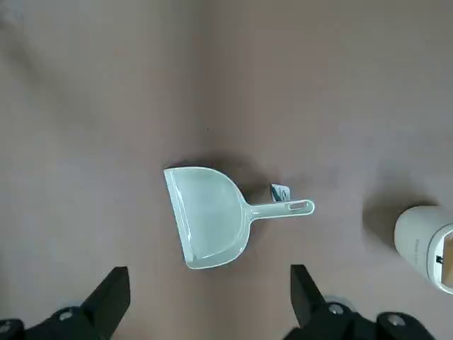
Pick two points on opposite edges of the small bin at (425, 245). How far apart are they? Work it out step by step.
True span ~ 14.1 cm
Edges: (423, 205), (423, 276)
Span in the image = 276 - 205 = 71 px
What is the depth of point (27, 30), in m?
0.57
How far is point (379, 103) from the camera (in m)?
0.56
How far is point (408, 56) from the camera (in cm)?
53.9
